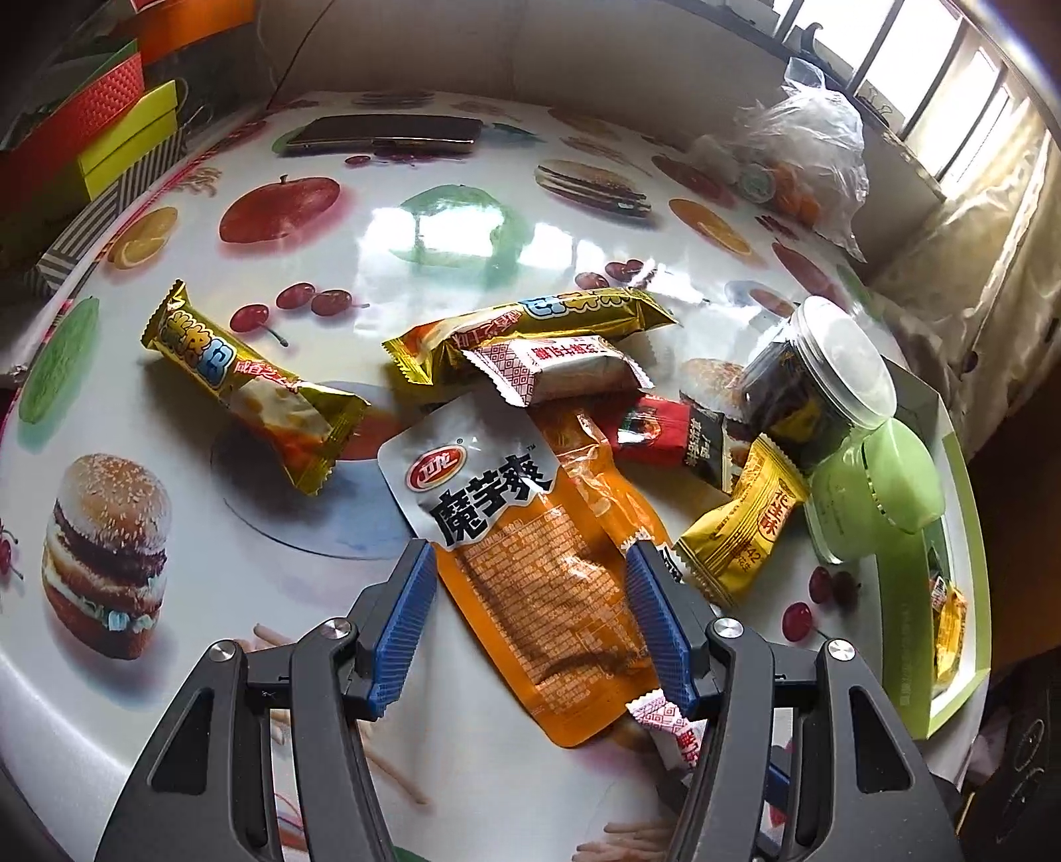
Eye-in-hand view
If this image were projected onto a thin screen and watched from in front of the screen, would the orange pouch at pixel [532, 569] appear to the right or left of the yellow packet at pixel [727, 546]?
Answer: left
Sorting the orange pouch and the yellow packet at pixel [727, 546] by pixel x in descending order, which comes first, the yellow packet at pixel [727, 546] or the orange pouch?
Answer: the yellow packet
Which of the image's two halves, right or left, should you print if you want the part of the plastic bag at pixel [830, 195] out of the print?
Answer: left
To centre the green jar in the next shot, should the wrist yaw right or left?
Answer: right
